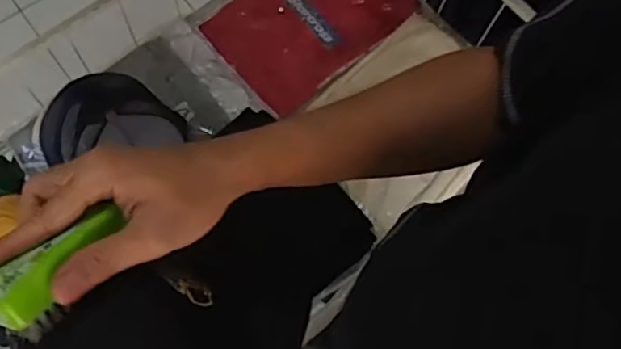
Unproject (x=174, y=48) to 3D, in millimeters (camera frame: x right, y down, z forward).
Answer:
(-246, -227, 1075)

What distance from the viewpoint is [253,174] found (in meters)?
0.391

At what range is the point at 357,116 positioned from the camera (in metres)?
0.420

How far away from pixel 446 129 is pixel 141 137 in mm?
564

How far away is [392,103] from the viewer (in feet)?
1.419

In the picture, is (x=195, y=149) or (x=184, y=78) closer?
(x=195, y=149)

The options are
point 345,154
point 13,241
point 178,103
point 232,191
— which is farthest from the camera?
point 178,103

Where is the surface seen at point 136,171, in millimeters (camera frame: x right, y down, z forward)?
(-104, -2, 358)

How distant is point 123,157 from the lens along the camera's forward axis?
0.363m

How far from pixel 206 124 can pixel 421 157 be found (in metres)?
0.662

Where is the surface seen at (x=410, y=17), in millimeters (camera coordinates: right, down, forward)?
(185, -292, 1134)

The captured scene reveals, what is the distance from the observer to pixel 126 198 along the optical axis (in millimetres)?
355

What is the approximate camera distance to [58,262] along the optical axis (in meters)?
0.339

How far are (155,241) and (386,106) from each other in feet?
0.607

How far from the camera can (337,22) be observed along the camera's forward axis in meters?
1.151

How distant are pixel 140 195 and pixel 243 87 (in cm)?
74.9

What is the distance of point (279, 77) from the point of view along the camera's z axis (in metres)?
1.113

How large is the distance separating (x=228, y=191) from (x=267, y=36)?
791mm

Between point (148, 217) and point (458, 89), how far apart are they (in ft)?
0.761

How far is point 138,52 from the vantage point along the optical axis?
1.052 meters

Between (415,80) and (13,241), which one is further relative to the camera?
(415,80)

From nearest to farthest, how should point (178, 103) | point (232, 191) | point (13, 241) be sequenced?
point (13, 241)
point (232, 191)
point (178, 103)

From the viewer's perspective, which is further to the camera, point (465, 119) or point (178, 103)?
point (178, 103)
